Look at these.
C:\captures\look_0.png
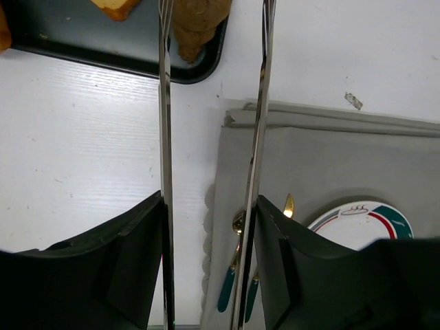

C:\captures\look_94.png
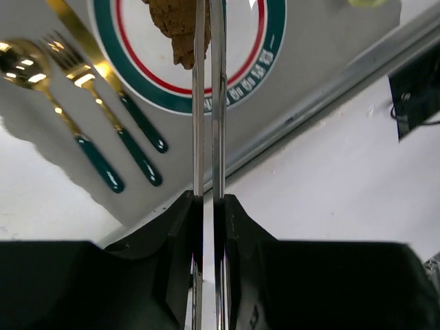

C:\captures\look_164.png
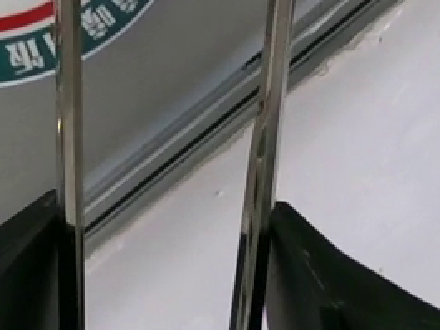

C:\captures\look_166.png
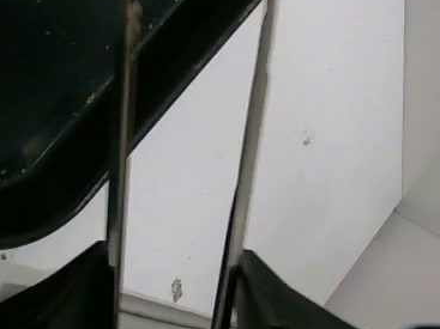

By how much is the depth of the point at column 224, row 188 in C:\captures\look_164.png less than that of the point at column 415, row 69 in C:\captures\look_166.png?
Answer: 4.3 inches
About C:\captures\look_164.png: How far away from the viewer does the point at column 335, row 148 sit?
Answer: 16.1 inches
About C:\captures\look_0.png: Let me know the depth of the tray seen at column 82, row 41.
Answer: 11.5 inches
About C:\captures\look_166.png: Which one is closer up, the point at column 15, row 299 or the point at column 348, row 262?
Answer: The point at column 15, row 299
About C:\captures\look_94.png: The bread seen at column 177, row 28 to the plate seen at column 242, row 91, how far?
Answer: 6.4 inches
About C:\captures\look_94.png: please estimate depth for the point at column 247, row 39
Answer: 12.0 inches
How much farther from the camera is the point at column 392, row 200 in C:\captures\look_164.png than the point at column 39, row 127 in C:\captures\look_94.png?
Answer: 7.0 inches
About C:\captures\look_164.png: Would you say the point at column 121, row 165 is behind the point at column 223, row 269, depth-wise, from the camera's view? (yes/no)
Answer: No
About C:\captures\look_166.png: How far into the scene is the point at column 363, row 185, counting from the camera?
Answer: 24.8 inches
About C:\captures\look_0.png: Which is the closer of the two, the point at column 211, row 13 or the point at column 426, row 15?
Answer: The point at column 211, row 13
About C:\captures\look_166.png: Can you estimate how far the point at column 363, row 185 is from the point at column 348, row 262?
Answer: 9.4 inches
